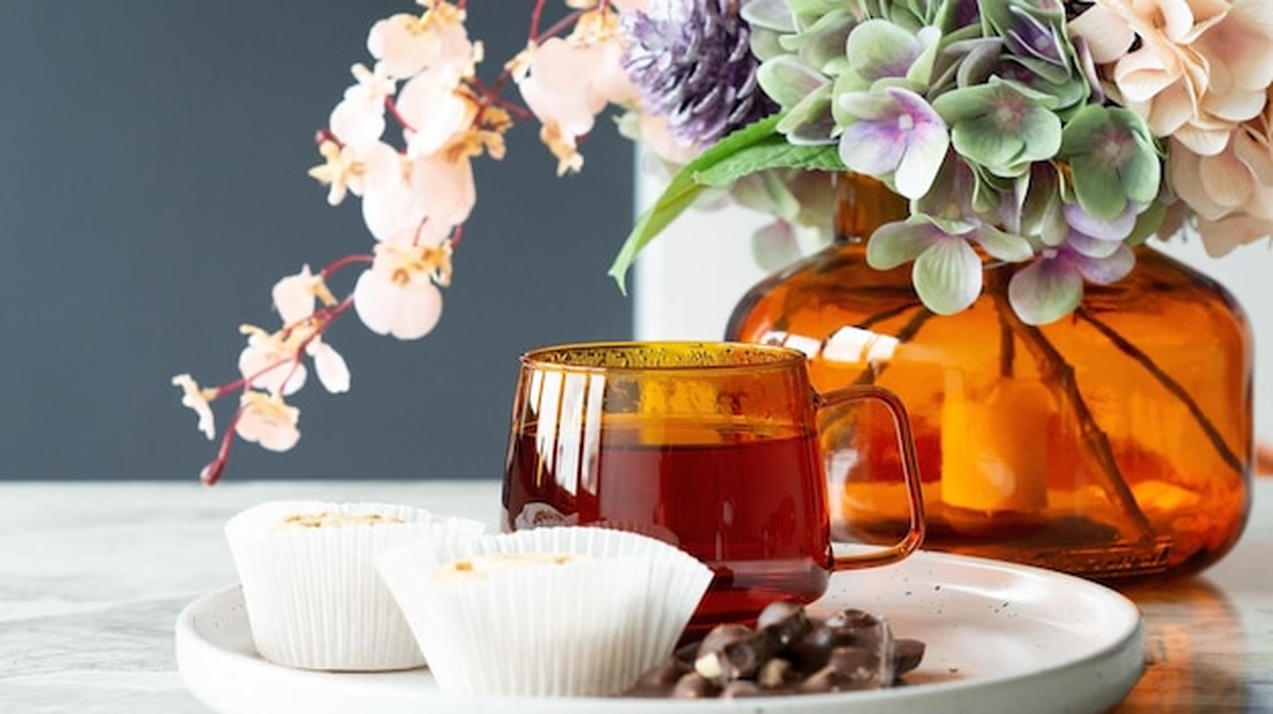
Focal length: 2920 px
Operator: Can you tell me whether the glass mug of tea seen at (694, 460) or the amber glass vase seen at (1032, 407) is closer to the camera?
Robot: glass mug of tea
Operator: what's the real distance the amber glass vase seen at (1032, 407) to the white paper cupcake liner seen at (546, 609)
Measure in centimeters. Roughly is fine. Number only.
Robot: 26
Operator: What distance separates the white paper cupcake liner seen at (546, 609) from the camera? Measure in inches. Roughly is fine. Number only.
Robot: 29
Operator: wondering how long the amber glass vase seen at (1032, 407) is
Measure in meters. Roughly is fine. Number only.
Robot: 0.18
